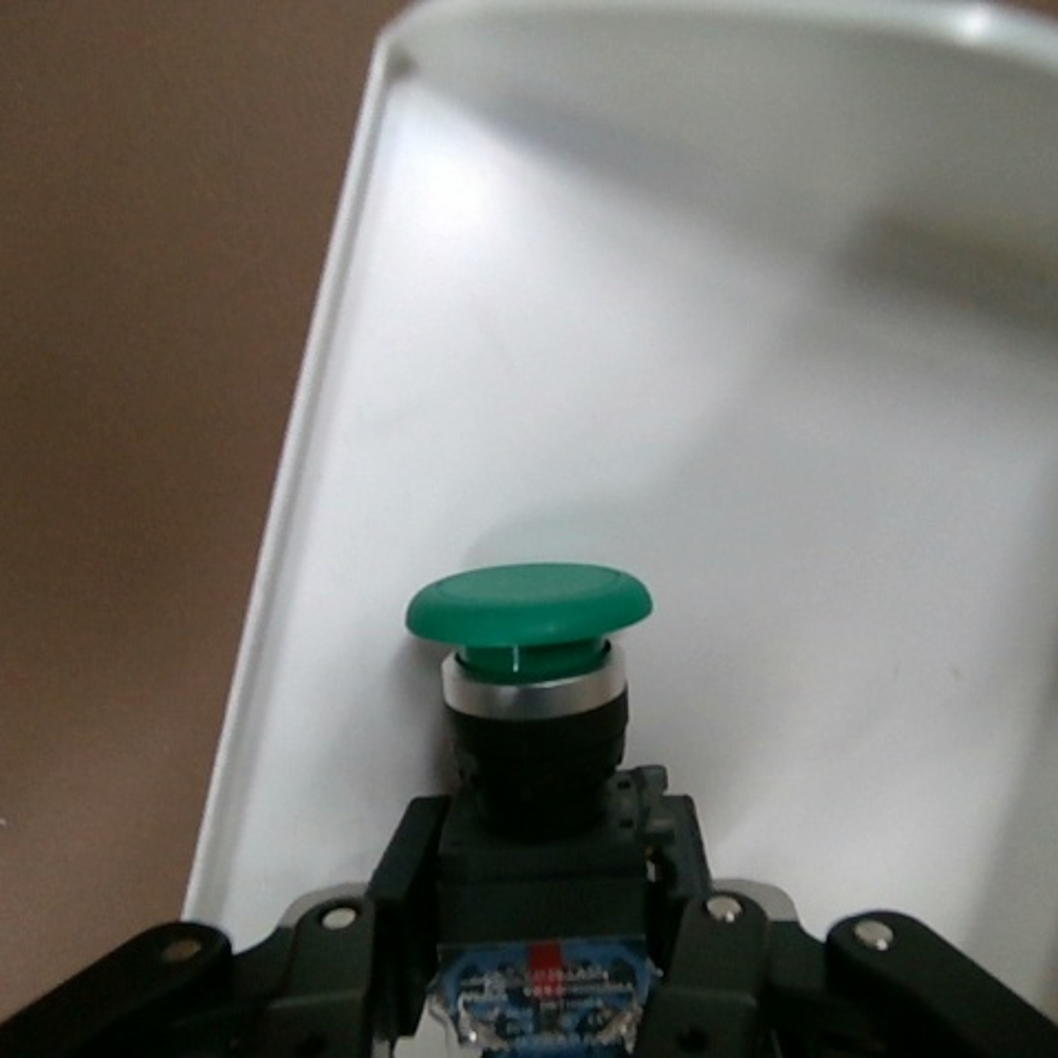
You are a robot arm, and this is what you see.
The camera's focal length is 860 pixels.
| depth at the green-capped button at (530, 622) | 12.7 cm |
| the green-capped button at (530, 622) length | 3.6 cm |
